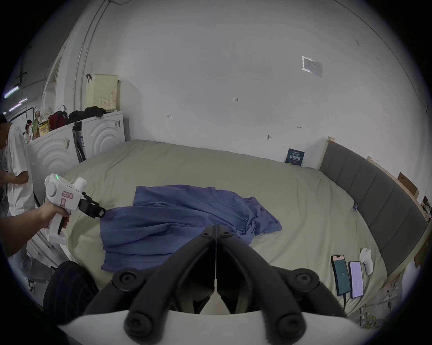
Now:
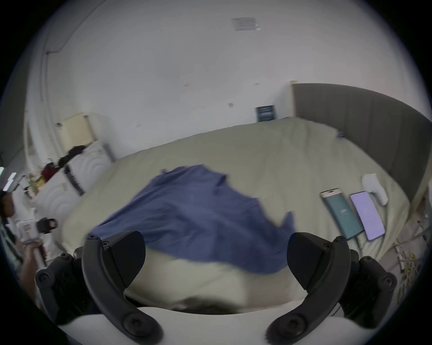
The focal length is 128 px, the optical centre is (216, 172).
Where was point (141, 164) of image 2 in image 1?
[161, 160]
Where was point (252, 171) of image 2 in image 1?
[284, 219]
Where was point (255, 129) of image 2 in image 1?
[285, 171]
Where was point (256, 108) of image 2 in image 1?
[289, 150]
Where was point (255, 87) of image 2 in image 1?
[296, 129]
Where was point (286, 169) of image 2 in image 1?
[312, 227]
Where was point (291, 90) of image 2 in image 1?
[325, 145]
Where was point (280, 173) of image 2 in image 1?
[307, 230]
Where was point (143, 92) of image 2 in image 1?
[189, 85]
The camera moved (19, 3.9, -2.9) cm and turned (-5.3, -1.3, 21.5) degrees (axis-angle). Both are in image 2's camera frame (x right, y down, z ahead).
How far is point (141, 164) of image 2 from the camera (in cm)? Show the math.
Same point in image 1: (161, 160)
Lens distortion: too large to triangulate
Estimated depth ≈ 88.8 cm
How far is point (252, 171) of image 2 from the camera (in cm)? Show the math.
Same point in image 1: (284, 219)
Lens distortion: too large to triangulate
Estimated depth ≈ 47.6 cm
